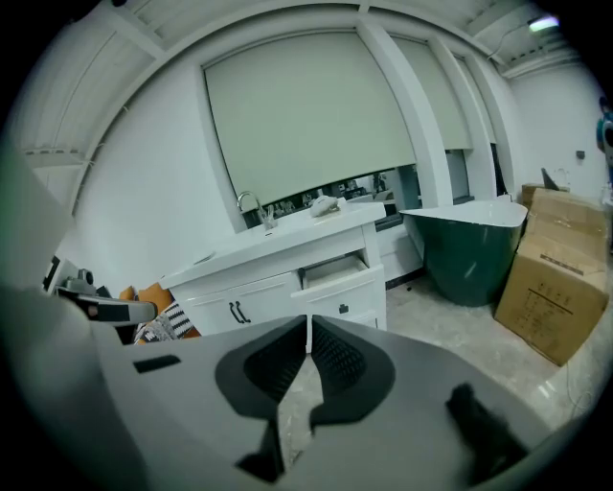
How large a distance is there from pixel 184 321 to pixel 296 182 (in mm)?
1363

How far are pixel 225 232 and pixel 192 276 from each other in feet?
1.671

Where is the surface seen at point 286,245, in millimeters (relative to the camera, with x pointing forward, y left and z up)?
(477, 72, 1)

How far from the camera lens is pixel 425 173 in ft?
3.212

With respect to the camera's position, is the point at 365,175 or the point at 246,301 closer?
the point at 246,301

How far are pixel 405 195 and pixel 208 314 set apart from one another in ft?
6.584

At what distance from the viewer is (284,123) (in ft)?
3.082

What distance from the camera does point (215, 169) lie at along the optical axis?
87.6 cm

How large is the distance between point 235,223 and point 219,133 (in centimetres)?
81.8

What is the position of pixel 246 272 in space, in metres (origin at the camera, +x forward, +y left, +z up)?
(0.543, 0.246, -0.109)

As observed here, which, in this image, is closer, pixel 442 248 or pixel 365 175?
pixel 442 248

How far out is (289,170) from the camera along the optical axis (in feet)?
3.463

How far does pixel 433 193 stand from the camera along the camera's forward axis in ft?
3.224

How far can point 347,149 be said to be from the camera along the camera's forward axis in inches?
39.83

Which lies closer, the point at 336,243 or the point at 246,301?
the point at 336,243

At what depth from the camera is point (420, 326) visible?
71.4 cm

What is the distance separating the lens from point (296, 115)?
36.31 inches

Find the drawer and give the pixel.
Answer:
(340,278)
